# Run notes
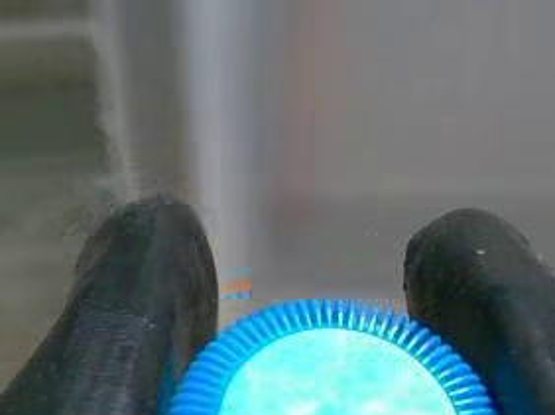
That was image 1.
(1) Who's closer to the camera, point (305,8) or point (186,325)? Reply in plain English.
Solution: Of the two, point (305,8) and point (186,325), the one nearest the camera is point (186,325).
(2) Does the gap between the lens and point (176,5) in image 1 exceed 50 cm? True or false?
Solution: false
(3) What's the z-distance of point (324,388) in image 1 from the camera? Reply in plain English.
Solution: The depth of point (324,388) in image 1 is 7 cm.
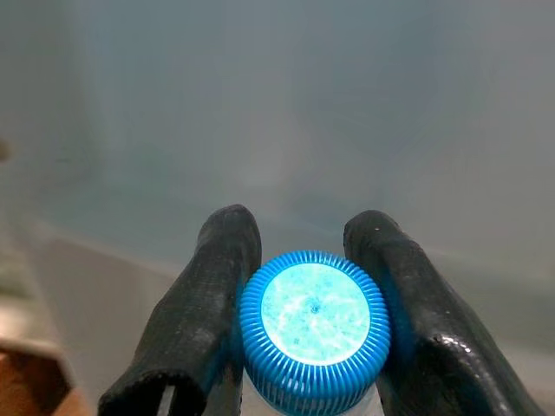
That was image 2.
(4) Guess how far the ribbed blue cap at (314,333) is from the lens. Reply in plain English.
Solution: The scene depth at the ribbed blue cap at (314,333) is 7 cm.
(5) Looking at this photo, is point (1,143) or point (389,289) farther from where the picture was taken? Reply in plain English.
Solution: Comparing point (1,143) with point (389,289), the object at greater depth is point (1,143).
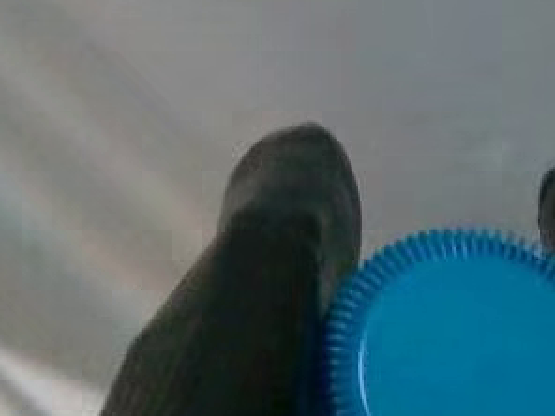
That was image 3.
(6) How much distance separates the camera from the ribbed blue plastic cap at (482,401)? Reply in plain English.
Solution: The camera is separated from the ribbed blue plastic cap at (482,401) by 6 cm.
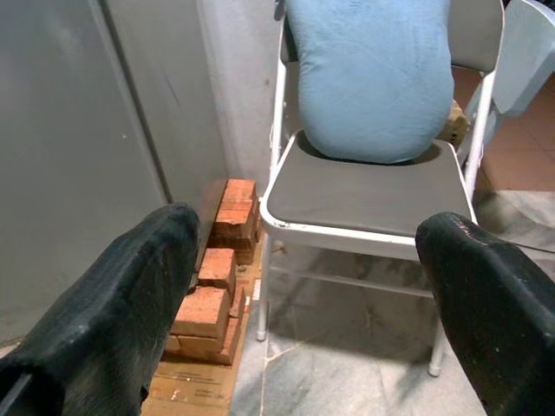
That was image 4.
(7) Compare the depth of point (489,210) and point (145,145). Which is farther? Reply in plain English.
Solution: Comparing how far point (489,210) and point (145,145) are from the camera, the farther is point (489,210).
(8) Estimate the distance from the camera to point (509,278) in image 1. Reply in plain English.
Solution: The image puts point (509,278) in image 1 at a depth of 8 cm.
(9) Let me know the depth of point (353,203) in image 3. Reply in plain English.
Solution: Looking through the camera, point (353,203) in image 3 is about 9 cm away.
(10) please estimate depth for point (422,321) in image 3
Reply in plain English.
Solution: Along the camera's viewing axis, point (422,321) in image 3 is 7 cm out.
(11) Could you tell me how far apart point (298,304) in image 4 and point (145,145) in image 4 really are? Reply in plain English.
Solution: The distance separating point (298,304) in image 4 and point (145,145) in image 4 is roughly 61 cm.
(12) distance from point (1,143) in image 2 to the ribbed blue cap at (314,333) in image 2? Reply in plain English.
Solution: distance from point (1,143) in image 2 to the ribbed blue cap at (314,333) in image 2 is roughly 22 cm
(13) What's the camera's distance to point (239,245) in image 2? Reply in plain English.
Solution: Point (239,245) in image 2 appears at a camera distance of 8 cm.
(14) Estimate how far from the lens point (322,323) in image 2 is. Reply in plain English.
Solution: The scene depth at point (322,323) in image 2 is 7 cm.
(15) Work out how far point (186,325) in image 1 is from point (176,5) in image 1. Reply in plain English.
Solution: The distance of point (186,325) in image 1 from point (176,5) in image 1 is about 26 cm.
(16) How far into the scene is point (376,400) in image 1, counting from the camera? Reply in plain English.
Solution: The z-distance from the camera to point (376,400) in image 1 is 7 cm.
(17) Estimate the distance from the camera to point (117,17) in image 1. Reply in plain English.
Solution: The camera is separated from point (117,17) in image 1 by 32 cm.
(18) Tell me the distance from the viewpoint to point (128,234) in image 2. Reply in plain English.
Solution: Point (128,234) in image 2 appears at a camera distance of 23 cm.
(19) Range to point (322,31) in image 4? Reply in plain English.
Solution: The range from the camera to point (322,31) in image 4 is 68 cm.
